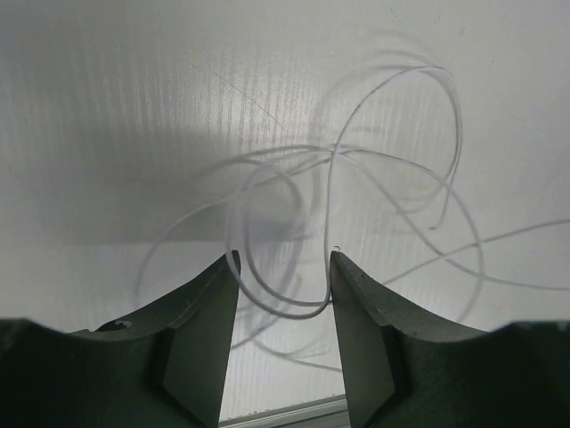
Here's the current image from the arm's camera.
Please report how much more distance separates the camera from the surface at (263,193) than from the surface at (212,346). 0.054 meters
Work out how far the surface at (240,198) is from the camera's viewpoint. 0.150 meters
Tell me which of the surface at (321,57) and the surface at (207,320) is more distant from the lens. the surface at (321,57)
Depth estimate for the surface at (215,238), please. 0.152 meters
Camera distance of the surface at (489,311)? 0.236 meters
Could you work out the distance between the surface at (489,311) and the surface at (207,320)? 0.217 meters
